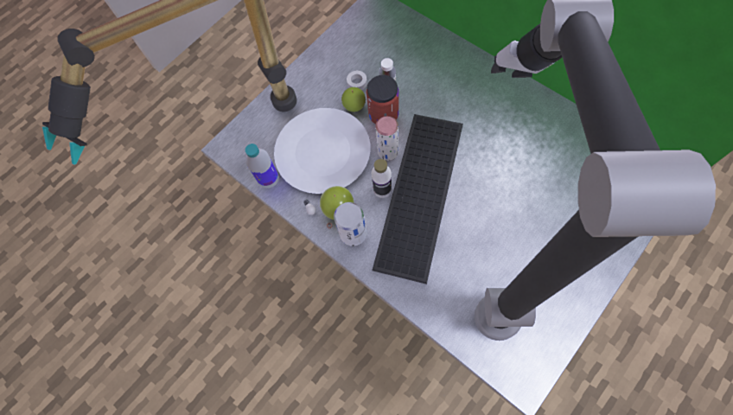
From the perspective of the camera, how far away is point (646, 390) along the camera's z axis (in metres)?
1.856

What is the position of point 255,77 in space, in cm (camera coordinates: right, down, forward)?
(-57.8, -67.7, 252.5)

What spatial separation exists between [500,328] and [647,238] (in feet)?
1.395

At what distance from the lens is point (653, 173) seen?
40.4cm

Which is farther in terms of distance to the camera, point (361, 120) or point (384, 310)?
point (384, 310)

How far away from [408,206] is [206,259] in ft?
4.275

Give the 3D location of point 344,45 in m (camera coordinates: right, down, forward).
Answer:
(-0.063, -0.465, 1.393)

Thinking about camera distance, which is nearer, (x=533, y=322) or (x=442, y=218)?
(x=533, y=322)

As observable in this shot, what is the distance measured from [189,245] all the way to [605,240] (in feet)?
6.594

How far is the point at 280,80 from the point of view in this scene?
3.965ft

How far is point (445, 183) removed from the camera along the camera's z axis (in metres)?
1.192

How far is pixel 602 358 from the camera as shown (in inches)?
75.15

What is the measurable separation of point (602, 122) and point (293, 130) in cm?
90.7

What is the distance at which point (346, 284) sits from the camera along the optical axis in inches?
82.07

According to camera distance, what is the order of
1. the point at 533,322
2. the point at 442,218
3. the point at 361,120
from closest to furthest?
the point at 533,322 < the point at 442,218 < the point at 361,120

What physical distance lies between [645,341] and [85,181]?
259.2 centimetres

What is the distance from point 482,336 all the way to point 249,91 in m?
1.884

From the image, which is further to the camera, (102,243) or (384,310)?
(102,243)

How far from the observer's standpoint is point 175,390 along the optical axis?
77.34 inches

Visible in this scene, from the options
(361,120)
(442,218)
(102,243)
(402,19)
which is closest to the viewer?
(442,218)

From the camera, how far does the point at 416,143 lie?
124.0 cm

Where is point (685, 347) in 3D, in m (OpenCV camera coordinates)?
(1.254, 0.551, 1.904)

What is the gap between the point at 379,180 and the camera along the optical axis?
3.663 ft
